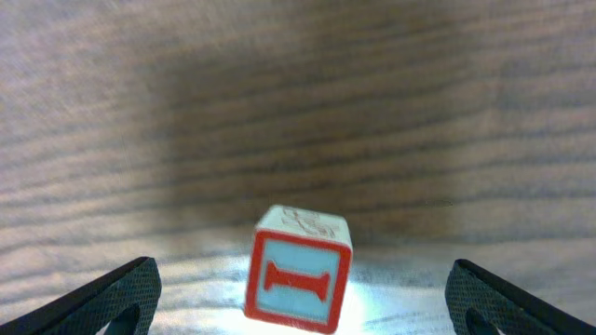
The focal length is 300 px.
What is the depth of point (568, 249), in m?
0.111
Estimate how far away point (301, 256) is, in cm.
8.8
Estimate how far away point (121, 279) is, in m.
0.077
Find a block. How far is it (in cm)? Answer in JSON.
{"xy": [301, 261], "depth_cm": 8.8}
